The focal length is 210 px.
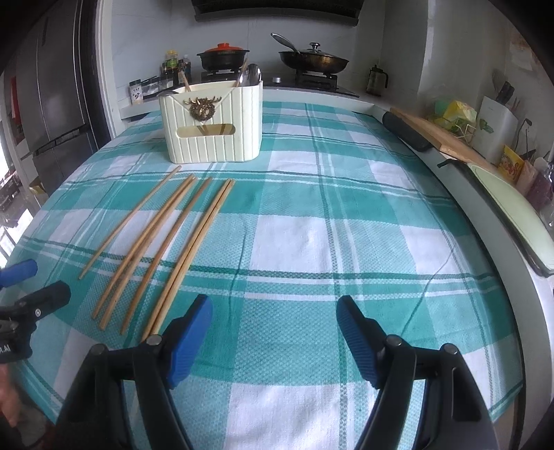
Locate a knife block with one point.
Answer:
(495, 127)

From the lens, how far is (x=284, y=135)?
420mm

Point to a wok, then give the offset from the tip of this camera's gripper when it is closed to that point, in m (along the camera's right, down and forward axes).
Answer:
[313, 61], offset (0.164, -0.769, 0.509)

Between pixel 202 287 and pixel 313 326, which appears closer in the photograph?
pixel 313 326

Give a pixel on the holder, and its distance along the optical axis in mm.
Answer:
[212, 126], 282 mm

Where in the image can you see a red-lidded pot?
[223, 54]

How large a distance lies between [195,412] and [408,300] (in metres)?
0.21

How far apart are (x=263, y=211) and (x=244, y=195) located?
0.132 ft

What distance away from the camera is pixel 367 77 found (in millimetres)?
910

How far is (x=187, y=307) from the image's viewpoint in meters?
0.16

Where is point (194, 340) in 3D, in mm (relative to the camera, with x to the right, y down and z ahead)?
(-37, 47, 87)

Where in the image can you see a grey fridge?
(51,93)

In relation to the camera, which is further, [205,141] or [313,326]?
[205,141]

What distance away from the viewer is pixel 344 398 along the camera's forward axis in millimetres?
115

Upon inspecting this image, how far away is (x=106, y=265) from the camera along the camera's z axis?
18.3 cm

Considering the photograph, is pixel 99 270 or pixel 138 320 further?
pixel 99 270

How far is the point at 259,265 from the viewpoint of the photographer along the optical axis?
196 mm

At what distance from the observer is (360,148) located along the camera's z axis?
39.8 cm

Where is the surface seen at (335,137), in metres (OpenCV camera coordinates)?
(0.140, -0.230, 0.428)

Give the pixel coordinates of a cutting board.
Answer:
(446, 141)

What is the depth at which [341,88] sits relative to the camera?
2.560ft

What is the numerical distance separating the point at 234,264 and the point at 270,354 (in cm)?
8.9

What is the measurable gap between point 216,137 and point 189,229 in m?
0.16
